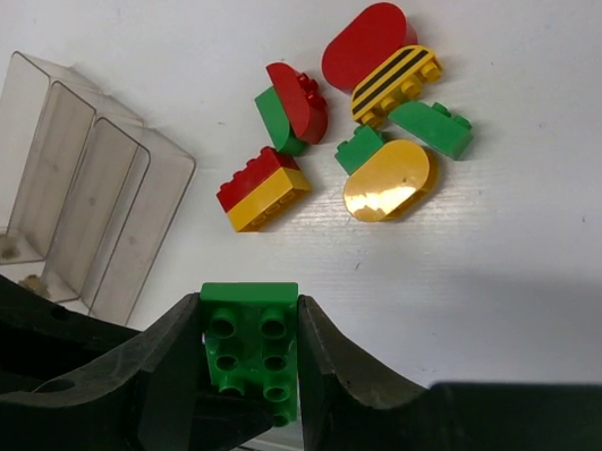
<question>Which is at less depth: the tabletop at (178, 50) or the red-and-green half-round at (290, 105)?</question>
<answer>the red-and-green half-round</answer>
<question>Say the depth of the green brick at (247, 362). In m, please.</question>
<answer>about 0.150 metres</answer>
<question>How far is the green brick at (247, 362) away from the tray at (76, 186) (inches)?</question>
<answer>about 17.1 inches</answer>
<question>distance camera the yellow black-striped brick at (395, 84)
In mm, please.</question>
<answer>about 288 millimetres</answer>
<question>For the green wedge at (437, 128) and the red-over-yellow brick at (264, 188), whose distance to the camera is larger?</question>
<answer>the red-over-yellow brick</answer>
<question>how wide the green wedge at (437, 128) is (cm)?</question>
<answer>about 2.4 centimetres</answer>
